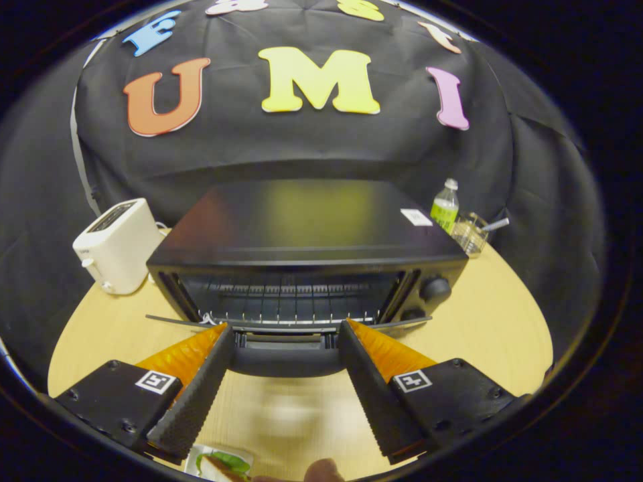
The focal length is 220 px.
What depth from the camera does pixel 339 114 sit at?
514 millimetres

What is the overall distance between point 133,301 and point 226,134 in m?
0.546

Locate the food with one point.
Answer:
[220,463]

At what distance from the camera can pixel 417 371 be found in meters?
0.069

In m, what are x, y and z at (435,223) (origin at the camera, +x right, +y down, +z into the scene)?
(0.146, -0.025, 0.247)

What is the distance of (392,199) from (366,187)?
5.9 centimetres

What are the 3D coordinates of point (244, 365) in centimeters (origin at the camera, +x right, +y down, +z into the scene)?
(-5.2, 10.4, 12.4)

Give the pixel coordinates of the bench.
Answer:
[496, 322]

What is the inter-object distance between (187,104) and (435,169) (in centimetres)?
82.9

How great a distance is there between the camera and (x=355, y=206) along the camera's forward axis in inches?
10.83

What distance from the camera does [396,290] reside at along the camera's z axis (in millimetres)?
222

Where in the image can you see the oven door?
[288,326]

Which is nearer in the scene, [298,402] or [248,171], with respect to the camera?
[298,402]

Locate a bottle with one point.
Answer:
[445, 204]

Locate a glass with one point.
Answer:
[469,234]

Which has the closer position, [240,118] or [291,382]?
[291,382]

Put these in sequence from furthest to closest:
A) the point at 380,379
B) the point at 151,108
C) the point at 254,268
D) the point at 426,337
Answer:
1. the point at 151,108
2. the point at 426,337
3. the point at 254,268
4. the point at 380,379

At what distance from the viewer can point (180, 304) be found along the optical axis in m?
0.205

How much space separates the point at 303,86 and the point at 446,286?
63.5 cm

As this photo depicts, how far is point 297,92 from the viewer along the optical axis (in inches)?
18.31

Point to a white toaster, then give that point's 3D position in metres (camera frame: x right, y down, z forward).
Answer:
[116, 246], at (-0.374, 0.010, 0.261)

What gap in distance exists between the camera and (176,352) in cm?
8.1

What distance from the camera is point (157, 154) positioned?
0.472m
